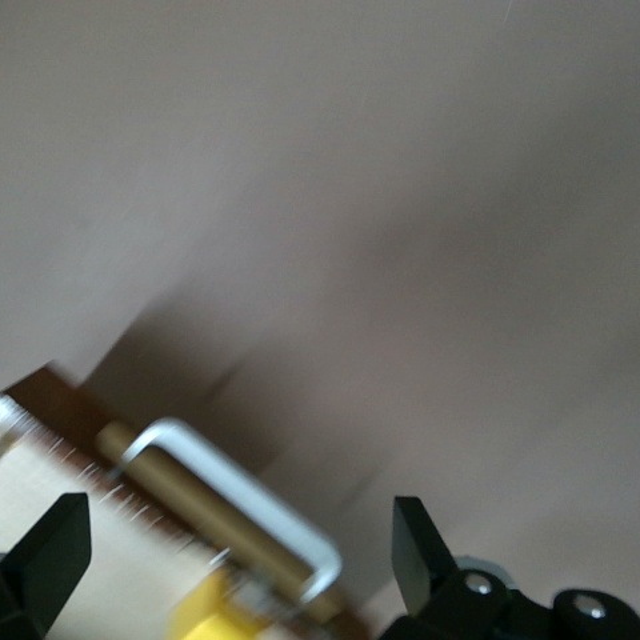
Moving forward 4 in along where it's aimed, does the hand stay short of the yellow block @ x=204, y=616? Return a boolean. True
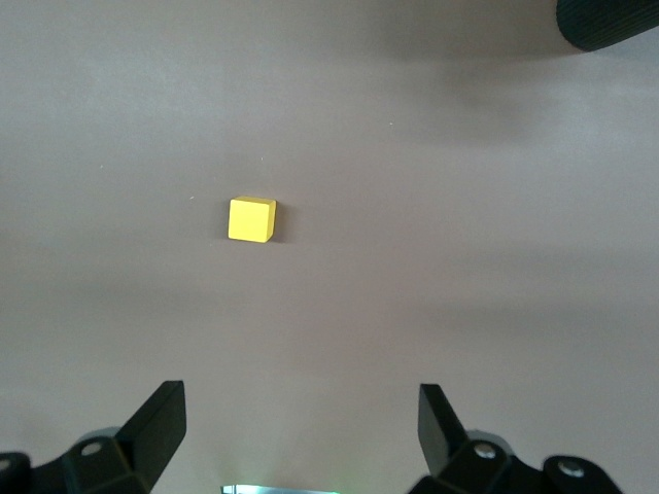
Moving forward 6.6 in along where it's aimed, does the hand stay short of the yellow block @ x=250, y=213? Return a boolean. True
